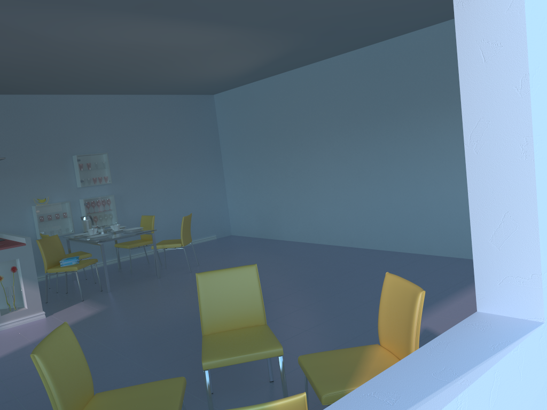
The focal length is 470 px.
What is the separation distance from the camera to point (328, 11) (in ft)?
13.7

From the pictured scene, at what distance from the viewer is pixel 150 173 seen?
750 centimetres

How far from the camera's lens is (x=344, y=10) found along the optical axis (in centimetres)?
419

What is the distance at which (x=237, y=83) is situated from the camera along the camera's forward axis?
7349 mm

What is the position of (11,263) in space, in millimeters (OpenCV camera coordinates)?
(-2620, 590, 4737)

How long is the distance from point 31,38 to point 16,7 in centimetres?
76

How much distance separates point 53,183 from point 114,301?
248cm

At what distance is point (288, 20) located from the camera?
4.30 metres

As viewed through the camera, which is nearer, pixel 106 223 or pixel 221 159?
pixel 106 223

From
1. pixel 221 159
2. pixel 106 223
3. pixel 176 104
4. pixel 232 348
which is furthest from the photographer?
pixel 221 159

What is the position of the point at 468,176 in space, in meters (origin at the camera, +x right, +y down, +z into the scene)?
(0.61, -0.09, 1.48)

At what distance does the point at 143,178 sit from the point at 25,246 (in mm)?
3040

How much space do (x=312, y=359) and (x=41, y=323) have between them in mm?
3334

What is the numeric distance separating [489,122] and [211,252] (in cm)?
596

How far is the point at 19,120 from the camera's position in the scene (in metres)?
6.26

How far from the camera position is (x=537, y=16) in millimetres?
1343

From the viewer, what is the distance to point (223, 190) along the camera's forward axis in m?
8.41

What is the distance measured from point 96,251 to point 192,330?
3731mm

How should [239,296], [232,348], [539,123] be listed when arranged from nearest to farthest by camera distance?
[539,123] → [232,348] → [239,296]

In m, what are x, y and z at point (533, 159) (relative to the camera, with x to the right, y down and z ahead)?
(0.73, -0.13, 1.33)

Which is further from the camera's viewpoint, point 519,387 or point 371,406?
point 519,387

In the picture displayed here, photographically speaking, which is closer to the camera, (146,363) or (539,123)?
(539,123)

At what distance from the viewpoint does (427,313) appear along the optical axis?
139 inches
